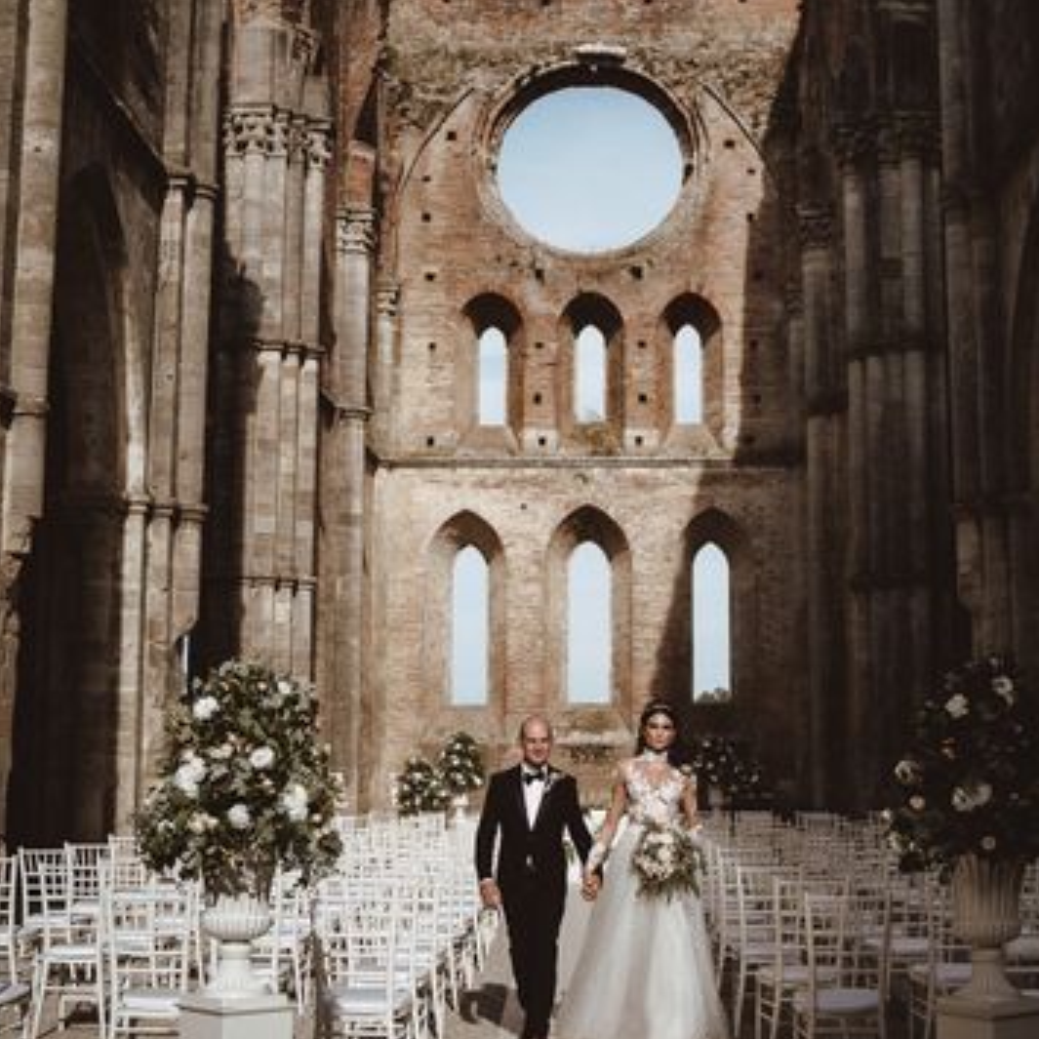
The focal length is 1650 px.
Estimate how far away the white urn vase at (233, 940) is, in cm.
591.4
